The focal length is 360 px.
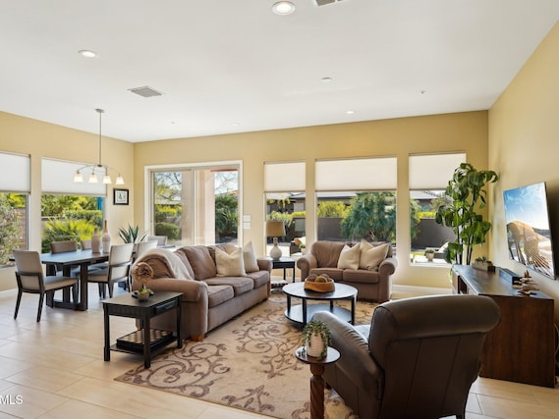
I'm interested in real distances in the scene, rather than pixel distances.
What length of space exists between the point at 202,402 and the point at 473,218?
4.39 metres

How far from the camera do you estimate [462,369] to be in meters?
2.21

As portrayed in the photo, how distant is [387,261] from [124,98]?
14.9 ft

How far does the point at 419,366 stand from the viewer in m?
2.10

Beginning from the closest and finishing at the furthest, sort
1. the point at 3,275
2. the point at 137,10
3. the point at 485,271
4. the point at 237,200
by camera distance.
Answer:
the point at 137,10 < the point at 485,271 < the point at 3,275 < the point at 237,200

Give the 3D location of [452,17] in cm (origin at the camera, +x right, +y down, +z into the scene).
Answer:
(144, -161, 310)

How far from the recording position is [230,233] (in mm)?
7712

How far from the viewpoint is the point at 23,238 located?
19.9 ft

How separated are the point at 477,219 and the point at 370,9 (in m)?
3.54

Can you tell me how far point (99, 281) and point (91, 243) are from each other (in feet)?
2.76

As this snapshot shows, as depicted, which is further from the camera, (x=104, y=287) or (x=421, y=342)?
(x=104, y=287)

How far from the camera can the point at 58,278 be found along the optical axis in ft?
16.2

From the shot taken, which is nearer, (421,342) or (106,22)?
(421,342)

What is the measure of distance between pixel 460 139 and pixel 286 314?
159 inches

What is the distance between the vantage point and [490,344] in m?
3.21

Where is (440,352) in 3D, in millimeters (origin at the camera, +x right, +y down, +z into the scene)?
(911, 814, 2102)

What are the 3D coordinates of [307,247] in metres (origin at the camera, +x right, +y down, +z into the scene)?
(0.53, 0.73, 6.93)

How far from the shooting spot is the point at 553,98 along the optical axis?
3.36m

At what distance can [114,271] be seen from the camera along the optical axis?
17.4 ft

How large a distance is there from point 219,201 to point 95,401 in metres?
5.39

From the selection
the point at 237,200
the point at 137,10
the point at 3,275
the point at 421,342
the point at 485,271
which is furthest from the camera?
the point at 237,200

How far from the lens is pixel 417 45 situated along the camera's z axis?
3.61 meters

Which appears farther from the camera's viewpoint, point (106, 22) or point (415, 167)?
point (415, 167)
